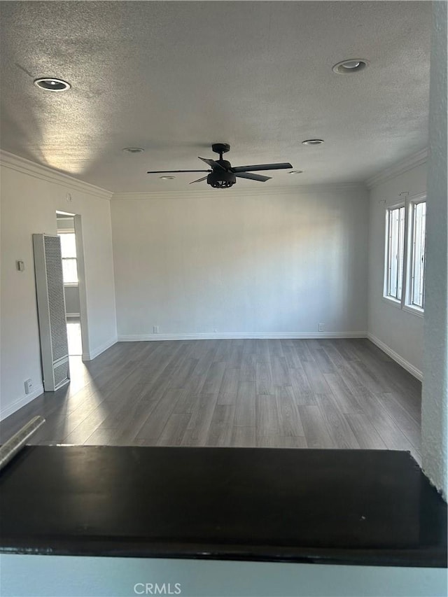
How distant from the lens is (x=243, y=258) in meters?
6.96

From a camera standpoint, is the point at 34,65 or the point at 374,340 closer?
the point at 34,65

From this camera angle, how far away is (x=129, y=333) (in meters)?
7.24

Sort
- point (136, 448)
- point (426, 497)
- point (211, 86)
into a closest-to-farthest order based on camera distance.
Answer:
point (426, 497)
point (136, 448)
point (211, 86)

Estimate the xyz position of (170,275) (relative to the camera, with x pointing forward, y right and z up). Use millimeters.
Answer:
(7098, -964, 416)

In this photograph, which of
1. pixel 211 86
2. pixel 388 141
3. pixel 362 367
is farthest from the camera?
pixel 362 367

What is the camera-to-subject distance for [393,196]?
5.48 metres

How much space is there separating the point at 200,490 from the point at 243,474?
11cm

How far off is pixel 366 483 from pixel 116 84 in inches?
94.9

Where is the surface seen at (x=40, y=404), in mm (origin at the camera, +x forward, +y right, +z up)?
(4320, -2006, -1158)

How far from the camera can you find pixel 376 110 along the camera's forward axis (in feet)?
9.57

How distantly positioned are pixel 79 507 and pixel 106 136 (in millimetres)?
3268

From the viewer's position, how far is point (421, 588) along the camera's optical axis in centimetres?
71

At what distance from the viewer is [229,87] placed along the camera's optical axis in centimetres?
243

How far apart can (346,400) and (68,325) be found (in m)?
6.51

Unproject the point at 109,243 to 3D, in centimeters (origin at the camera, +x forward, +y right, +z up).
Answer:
(698, -203, 97)

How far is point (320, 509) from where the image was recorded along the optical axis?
79 centimetres

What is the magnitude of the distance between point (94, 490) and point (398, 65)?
2474mm

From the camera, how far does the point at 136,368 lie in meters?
5.55

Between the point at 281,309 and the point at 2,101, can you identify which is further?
the point at 281,309

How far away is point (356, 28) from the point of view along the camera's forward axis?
5.82ft

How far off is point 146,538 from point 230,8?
1.86m

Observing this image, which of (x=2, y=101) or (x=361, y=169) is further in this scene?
(x=361, y=169)
